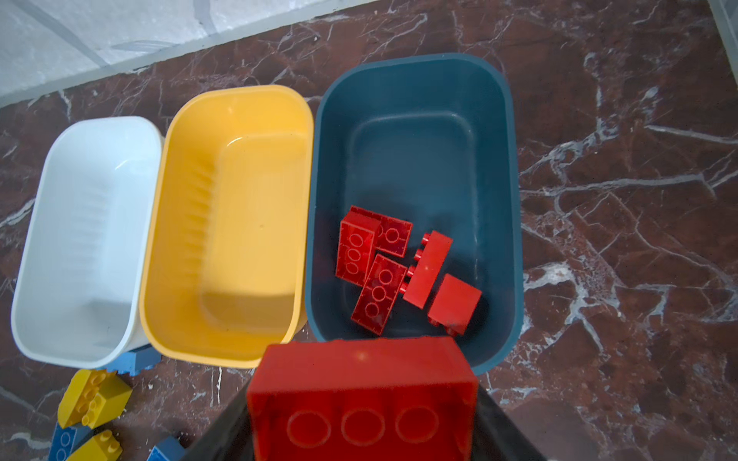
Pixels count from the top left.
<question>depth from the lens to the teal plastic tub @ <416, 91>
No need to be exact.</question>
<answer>26 centimeters</answer>
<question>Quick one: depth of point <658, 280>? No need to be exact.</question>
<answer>22 centimeters</answer>
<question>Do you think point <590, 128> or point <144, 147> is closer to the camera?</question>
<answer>point <590, 128></answer>
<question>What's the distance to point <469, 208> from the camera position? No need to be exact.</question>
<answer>26 centimeters</answer>
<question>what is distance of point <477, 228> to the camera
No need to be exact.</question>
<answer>25 centimeters</answer>
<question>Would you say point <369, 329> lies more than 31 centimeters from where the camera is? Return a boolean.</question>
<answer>false</answer>
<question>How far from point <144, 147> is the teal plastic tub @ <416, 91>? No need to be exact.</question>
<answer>35 centimeters</answer>
